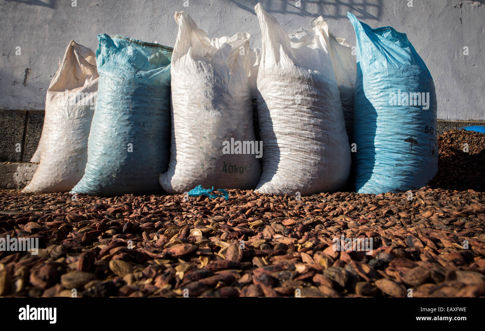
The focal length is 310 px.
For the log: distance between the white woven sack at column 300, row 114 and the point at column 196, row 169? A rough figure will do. 2 ft
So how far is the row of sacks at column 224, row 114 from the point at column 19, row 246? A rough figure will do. 3 ft
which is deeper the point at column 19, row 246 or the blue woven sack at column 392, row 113 The blue woven sack at column 392, row 113
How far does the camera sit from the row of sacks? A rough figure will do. 5 ft
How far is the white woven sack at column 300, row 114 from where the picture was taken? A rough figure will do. 5 ft
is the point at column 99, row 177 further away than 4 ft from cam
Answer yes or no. Yes
